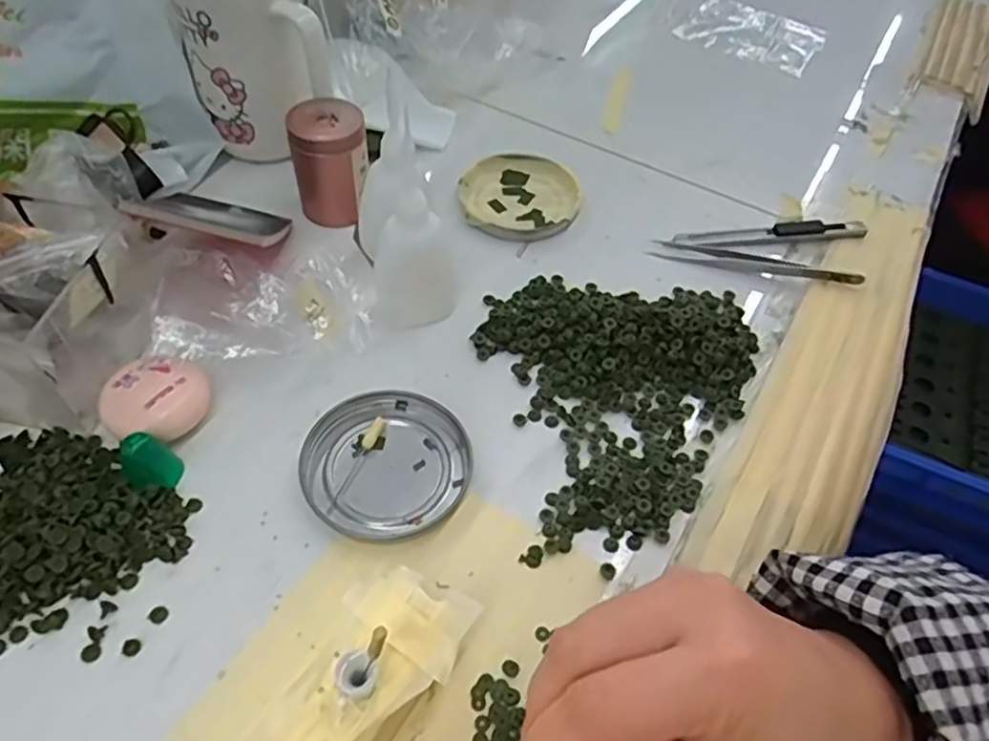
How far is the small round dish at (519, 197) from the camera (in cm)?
46.6
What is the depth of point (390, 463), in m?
0.335
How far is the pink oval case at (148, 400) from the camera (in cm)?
33.9
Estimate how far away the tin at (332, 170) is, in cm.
43.3
